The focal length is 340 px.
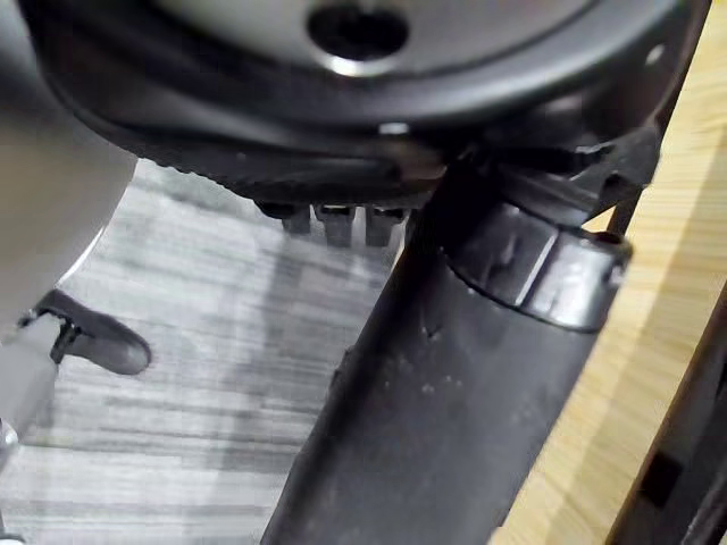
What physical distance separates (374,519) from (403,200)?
66 millimetres

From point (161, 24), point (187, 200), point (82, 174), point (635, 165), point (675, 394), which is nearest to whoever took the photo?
point (161, 24)

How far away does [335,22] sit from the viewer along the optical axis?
0.044 meters

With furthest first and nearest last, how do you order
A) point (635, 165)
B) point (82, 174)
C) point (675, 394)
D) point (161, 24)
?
point (675, 394) > point (82, 174) > point (635, 165) > point (161, 24)

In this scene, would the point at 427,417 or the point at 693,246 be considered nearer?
the point at 427,417

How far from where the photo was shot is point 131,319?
22.11 inches

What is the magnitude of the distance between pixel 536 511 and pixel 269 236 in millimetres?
527

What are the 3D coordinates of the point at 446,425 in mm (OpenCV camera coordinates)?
(13, 24, 60)

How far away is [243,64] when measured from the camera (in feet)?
0.147

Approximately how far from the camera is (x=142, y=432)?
2.001 ft

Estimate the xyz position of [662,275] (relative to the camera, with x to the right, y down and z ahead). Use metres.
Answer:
(0.199, -0.012, 0.234)

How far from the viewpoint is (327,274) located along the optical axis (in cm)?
63.9

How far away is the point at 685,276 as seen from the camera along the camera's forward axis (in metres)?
0.221

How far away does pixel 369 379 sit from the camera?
66 mm

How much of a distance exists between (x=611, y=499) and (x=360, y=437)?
25.6 centimetres

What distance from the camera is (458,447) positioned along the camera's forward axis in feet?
0.197

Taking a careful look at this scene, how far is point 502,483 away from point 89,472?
808 millimetres

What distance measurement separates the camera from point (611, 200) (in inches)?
2.74

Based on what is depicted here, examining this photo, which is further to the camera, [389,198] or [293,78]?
[389,198]

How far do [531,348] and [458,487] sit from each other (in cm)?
2.8

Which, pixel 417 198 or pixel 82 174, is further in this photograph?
pixel 82 174

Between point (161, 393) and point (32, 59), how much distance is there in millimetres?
651

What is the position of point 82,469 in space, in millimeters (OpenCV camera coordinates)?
(-516, 312, 594)
